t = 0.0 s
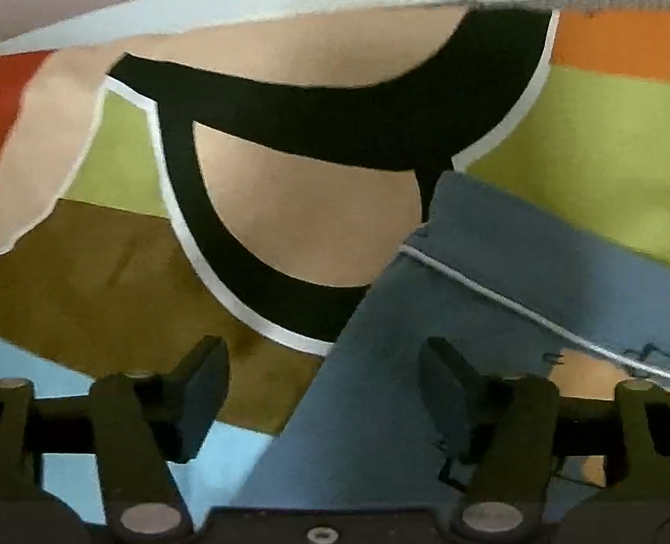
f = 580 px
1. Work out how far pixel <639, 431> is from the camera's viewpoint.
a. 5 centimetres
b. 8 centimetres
b.
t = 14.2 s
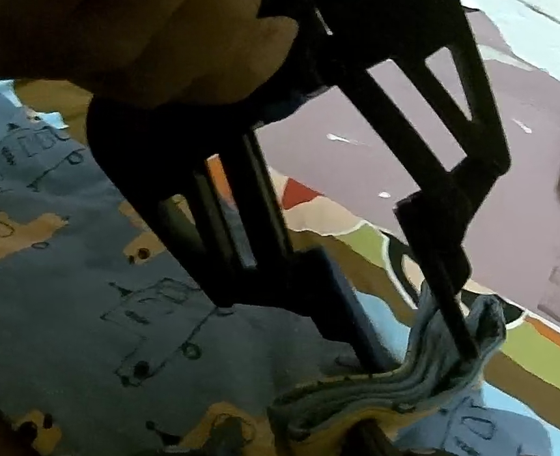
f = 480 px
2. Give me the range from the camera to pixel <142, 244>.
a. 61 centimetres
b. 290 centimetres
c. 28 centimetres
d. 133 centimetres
c.
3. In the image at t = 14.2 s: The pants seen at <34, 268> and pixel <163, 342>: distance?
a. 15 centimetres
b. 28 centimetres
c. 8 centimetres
c.
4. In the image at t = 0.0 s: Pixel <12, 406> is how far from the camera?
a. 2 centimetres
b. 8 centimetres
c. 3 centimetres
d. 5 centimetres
b.
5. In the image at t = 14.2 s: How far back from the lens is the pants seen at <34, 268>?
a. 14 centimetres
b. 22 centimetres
b.
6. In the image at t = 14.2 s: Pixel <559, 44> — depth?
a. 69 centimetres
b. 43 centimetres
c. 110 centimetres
b.
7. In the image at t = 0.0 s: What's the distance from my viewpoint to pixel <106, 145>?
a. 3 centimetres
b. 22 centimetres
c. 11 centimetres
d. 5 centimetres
b.
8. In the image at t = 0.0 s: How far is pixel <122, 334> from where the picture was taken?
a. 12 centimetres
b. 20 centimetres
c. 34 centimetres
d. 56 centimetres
b.
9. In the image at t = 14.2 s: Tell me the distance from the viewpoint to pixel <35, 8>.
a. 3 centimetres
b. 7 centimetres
b.
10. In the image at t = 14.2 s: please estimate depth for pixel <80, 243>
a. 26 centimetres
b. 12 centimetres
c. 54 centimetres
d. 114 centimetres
a.
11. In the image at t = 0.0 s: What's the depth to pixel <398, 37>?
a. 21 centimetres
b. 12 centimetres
a.
